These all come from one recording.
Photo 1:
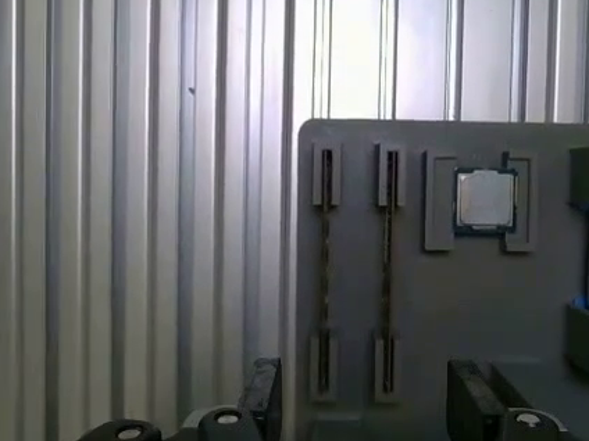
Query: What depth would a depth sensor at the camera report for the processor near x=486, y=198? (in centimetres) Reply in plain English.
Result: Maybe 30.5 cm.
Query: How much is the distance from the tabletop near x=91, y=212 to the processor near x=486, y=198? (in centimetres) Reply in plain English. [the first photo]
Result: Around 23.1 cm.
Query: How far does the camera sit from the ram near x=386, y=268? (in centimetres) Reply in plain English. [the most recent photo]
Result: I'd say 31.8 cm.
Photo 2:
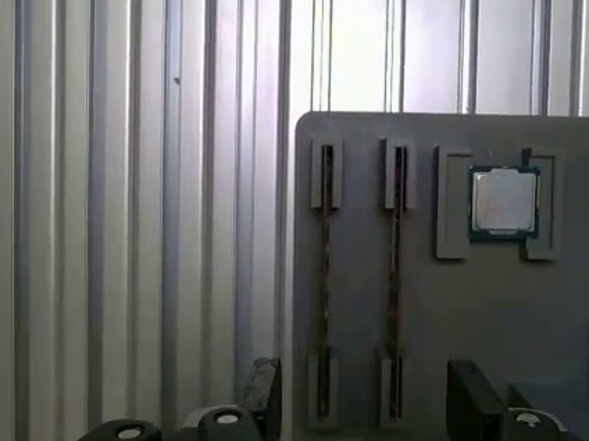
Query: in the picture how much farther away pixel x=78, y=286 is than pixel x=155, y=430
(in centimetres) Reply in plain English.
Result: Depth difference is 19.7 cm.
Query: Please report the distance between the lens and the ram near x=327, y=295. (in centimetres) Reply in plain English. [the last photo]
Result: It's 28.8 cm away.
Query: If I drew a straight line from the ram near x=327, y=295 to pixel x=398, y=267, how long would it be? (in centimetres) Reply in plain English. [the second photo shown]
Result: 4.0 cm or so.
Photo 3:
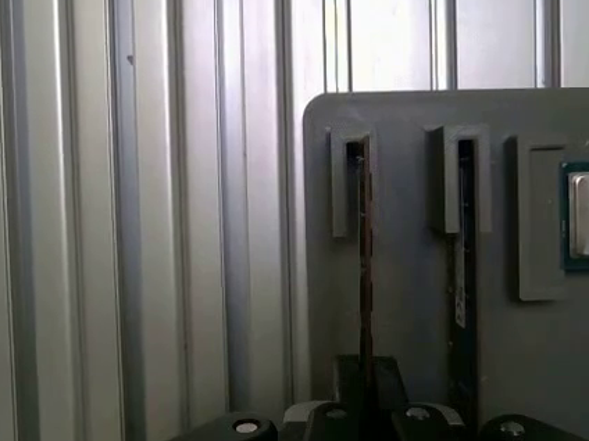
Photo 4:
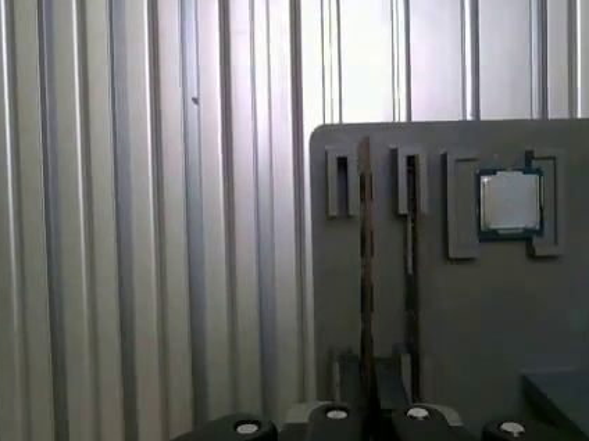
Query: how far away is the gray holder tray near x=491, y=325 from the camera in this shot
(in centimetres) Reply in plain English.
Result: The camera is 30.2 cm from the gray holder tray near x=491, y=325.
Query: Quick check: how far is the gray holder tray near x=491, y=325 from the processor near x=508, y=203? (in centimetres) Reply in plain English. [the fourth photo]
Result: About 7.0 cm, straight-line.
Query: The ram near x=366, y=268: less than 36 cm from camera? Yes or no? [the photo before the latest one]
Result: yes
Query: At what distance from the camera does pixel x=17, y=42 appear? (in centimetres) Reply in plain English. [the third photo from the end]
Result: About 29.4 cm.
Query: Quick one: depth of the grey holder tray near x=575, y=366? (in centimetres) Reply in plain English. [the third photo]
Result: 19.7 cm.
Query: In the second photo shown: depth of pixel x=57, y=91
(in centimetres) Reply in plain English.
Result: 29.4 cm from the camera.
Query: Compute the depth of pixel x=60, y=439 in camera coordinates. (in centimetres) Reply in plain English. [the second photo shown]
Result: Roughly 30.6 cm from the viewpoint.
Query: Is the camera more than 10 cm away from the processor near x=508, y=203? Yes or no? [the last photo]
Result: yes
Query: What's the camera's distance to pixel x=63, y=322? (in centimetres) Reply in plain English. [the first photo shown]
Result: The camera is 33.7 cm from pixel x=63, y=322.
